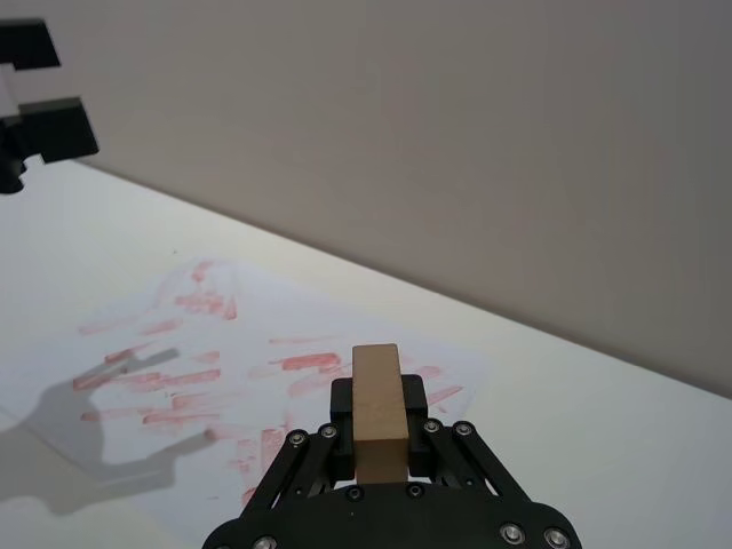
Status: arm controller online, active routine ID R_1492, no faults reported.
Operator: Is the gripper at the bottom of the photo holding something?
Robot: Yes, the gripper is holding something between its fingers.
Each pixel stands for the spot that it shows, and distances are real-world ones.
Operator: Checking: how far is pixel (647, 17) from pixel (323, 317)?
Robot: Estimated: 292 millimeters.
Operator: How much is the distance from the spot at (378, 394) to the paper at (228, 356)?
Robot: 213 millimeters
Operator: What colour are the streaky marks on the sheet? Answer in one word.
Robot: Red
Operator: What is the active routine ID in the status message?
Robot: The active routine ID is R_1492.
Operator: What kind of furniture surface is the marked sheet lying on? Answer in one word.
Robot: Table
